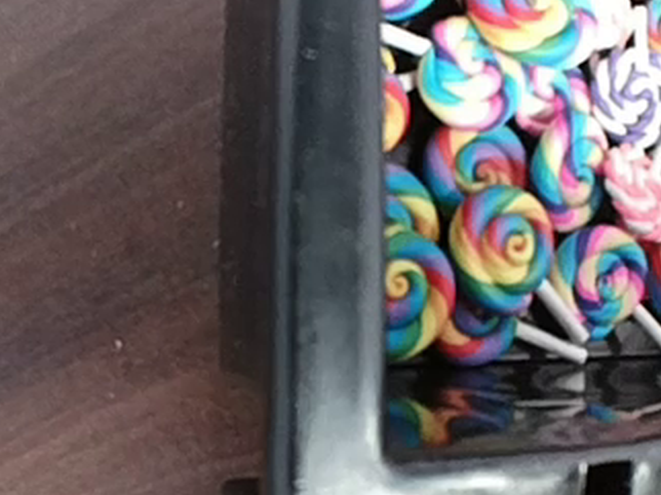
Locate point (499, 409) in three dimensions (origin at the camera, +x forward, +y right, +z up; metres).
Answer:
(0.087, 0.022, -0.021)

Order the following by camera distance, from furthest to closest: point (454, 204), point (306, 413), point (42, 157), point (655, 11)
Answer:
point (42, 157)
point (655, 11)
point (454, 204)
point (306, 413)

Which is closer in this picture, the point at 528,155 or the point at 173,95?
the point at 528,155

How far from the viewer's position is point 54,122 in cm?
18.0

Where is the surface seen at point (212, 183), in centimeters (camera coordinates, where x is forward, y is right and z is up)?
(18.1, -3.1, 1.7)

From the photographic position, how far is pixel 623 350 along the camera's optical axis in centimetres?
15.3

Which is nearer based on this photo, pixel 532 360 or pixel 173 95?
pixel 532 360

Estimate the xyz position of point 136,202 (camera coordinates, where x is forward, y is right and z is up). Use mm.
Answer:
(180, -52, 13)

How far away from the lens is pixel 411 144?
141 mm

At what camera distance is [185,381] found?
0.585ft

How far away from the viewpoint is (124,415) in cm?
17.7

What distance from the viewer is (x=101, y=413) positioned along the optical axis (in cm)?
17.7

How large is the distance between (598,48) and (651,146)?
0.027 meters

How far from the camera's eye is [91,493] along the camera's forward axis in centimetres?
17.5

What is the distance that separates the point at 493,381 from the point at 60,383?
11.9 cm

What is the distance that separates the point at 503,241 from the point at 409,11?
0.162 feet

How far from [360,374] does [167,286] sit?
13.0 cm

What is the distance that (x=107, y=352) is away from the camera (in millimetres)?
178

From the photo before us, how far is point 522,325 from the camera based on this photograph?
0.145m

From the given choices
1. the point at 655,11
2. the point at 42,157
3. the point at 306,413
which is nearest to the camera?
the point at 306,413

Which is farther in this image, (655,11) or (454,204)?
(655,11)

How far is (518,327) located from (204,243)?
84 millimetres

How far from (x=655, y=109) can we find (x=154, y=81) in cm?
12.9
